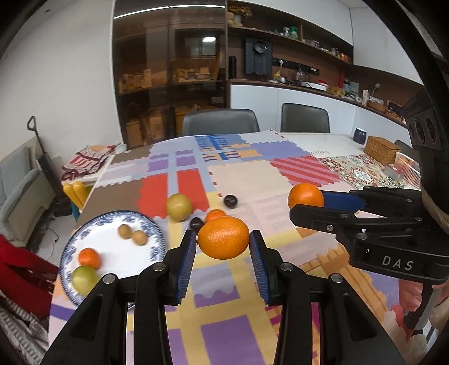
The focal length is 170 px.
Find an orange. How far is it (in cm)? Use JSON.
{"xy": [223, 237], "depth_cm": 11.5}
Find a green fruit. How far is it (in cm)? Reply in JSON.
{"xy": [178, 203], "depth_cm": 29.4}
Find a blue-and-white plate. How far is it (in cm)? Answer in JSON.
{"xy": [125, 259], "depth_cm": 23.2}
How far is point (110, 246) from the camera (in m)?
0.249
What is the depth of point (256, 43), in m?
1.115
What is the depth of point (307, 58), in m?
1.328
